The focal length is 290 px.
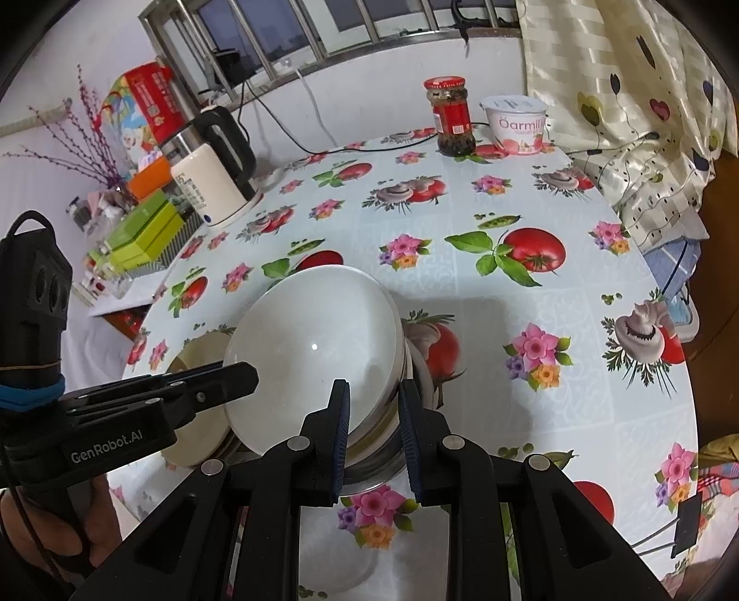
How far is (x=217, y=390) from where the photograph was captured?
0.13m

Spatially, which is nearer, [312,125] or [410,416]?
[410,416]

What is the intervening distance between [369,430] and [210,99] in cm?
95.7

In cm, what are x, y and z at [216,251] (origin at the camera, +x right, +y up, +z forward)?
(-28.5, 11.8, 46.8)

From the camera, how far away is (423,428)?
3.46 inches

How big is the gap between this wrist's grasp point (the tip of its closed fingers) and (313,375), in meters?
0.06

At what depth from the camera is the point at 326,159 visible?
1.823 ft

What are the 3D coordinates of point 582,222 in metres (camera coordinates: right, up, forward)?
(0.247, 0.106, 0.249)

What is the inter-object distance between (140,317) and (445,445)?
1259mm

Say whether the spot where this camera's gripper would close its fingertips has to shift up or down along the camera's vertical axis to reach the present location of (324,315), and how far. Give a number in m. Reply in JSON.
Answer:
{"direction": "up", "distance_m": 0.036}

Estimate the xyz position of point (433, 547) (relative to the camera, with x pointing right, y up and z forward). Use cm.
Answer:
(4.3, -15.6, 13.9)

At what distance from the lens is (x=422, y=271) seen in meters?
0.28

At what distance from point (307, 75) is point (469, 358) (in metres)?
0.73

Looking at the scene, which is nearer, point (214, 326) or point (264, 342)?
point (264, 342)

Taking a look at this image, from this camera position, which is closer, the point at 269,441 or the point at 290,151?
the point at 269,441

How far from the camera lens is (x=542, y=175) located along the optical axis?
1.042ft

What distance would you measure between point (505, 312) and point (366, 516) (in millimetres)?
197

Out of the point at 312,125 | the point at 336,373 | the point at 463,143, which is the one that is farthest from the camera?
the point at 312,125

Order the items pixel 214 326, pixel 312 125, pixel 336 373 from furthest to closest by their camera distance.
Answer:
pixel 312 125
pixel 214 326
pixel 336 373

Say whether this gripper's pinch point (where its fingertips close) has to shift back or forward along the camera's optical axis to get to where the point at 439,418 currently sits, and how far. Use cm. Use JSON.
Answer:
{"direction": "back", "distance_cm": 3.5}

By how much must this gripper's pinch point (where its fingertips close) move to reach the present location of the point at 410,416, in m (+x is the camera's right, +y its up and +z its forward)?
(0.014, 0.001, -0.035)

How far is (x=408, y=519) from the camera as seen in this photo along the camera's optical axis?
0.16 m

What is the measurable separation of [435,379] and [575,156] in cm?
56.7

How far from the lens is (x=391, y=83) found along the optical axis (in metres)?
0.51

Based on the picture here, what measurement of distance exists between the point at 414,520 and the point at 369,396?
0.334 feet

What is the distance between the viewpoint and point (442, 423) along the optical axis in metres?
0.09

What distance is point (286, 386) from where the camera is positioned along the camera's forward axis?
0.577ft
